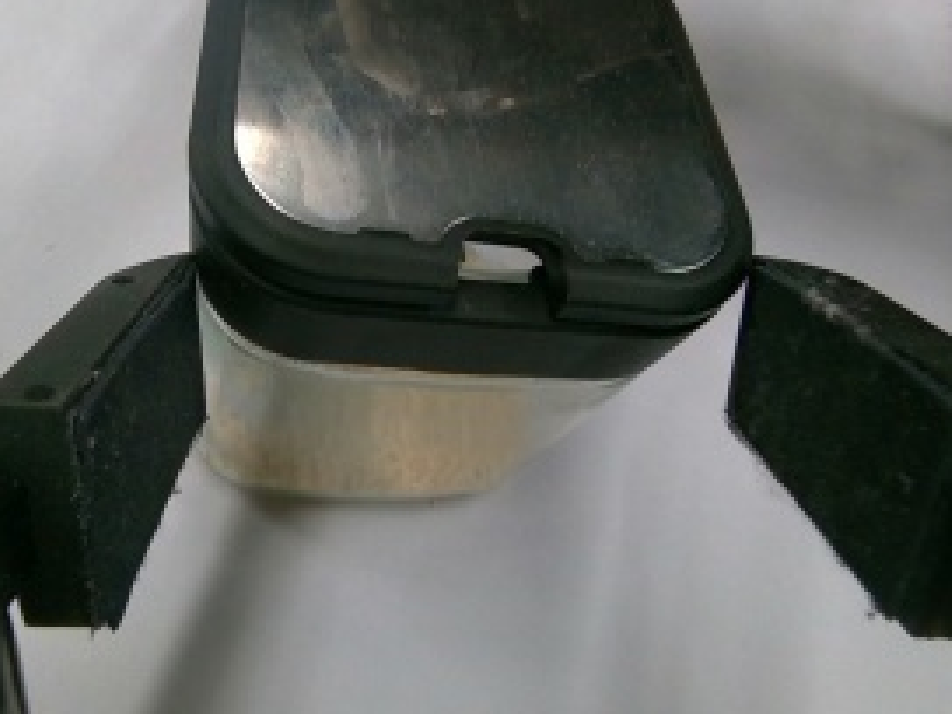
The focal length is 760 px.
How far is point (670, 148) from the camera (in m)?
0.096
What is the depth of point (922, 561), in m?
0.072
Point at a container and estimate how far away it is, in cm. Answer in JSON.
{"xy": [470, 236], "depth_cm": 8.4}
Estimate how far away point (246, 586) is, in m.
0.147
